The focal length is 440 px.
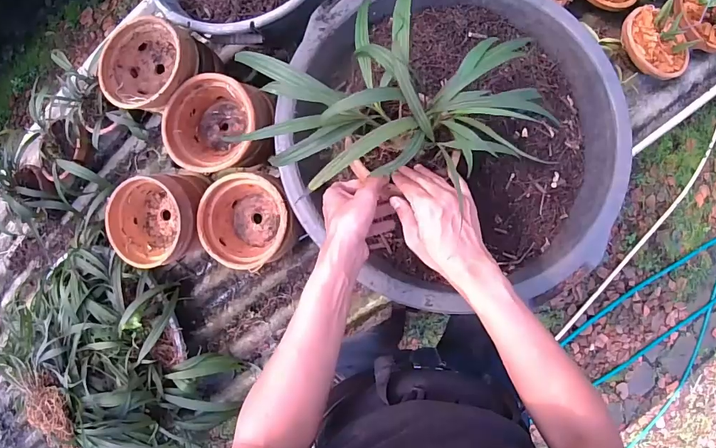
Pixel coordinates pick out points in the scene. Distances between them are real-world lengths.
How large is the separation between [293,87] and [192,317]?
0.614 m

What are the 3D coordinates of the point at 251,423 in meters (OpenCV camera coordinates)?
(-0.110, 0.201, 0.406)

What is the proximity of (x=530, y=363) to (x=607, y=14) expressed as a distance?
0.771m

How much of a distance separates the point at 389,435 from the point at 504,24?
64.0 centimetres

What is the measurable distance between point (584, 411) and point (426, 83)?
0.512 m

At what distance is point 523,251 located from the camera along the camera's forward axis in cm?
64.2

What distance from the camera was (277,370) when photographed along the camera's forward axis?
43.5 centimetres

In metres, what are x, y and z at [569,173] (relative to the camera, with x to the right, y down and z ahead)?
(0.341, -0.090, 0.653)

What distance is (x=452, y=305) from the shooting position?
60.7 cm

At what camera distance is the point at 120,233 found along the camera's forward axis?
2.172ft

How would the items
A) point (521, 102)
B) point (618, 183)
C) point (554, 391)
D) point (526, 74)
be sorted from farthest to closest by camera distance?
1. point (526, 74)
2. point (618, 183)
3. point (521, 102)
4. point (554, 391)

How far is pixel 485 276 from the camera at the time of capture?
0.465m

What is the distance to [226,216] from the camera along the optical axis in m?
0.716

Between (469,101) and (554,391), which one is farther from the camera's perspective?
(469,101)

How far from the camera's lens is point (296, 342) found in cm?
44.6

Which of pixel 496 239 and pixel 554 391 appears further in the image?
pixel 496 239

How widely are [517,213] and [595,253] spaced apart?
14.0cm

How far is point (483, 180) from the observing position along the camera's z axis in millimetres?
664

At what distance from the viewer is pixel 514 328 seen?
1.425ft

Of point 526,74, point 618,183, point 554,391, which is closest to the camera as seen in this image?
point 554,391

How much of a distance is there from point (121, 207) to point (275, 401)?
1.490 feet

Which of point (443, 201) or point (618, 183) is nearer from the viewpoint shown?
point (443, 201)

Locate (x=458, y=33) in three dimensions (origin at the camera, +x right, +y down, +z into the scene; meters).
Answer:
(0.161, -0.315, 0.657)
